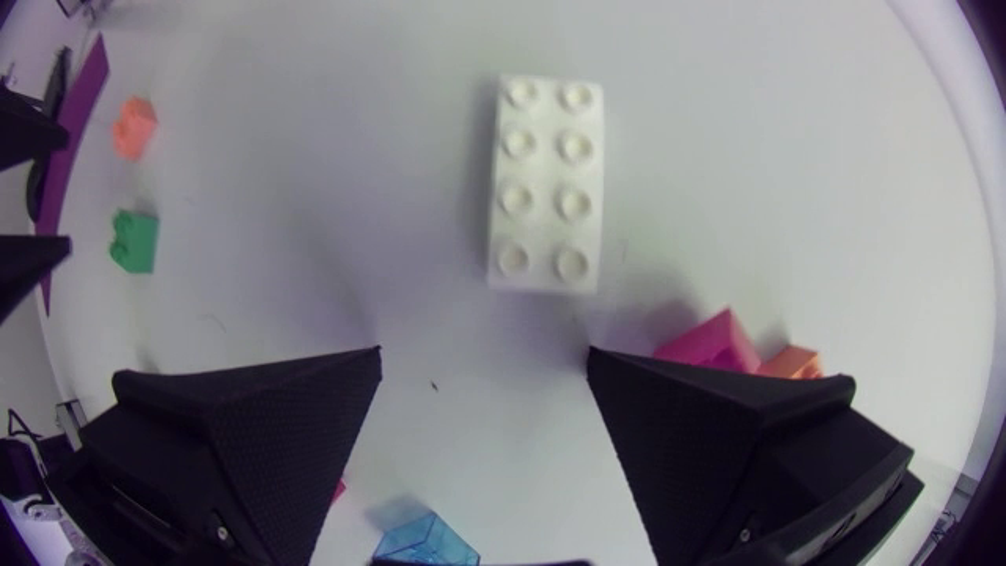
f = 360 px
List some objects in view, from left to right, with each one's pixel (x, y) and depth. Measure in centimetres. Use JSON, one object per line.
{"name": "blue translucent block", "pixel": [428, 540], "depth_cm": 10.4}
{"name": "white toy brick", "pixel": [546, 209], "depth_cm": 9.2}
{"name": "pink toy block", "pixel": [720, 341], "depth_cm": 8.6}

